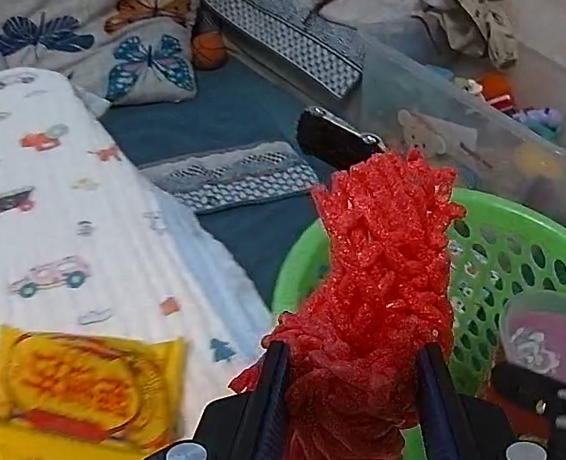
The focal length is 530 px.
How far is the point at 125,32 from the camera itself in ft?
3.451

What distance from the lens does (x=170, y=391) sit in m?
0.244

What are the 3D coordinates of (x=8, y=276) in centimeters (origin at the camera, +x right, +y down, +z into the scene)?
(-17.5, 2.9, 30.3)

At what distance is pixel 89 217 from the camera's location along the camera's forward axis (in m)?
0.349

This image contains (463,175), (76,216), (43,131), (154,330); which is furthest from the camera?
(463,175)

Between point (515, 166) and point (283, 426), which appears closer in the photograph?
point (283, 426)

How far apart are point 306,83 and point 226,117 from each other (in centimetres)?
17.5

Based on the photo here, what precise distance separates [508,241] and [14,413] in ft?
1.219

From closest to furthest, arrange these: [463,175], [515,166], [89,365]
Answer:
[89,365], [515,166], [463,175]

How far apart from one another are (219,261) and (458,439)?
263mm

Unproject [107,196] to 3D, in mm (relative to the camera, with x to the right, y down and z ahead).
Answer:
(-126, -24, 366)

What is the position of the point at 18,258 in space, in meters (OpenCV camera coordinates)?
(-0.173, 0.018, 0.314)

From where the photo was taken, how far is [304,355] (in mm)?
120

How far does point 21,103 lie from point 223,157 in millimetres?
503

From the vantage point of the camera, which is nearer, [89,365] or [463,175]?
[89,365]

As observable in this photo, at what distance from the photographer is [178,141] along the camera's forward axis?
38.16 inches

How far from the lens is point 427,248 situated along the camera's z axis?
12.9 cm

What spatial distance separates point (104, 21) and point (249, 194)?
1.798ft

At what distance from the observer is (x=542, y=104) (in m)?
0.868

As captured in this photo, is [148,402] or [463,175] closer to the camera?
[148,402]

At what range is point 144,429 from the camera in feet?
0.707

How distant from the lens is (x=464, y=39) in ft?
2.960

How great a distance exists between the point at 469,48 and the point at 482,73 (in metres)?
0.055
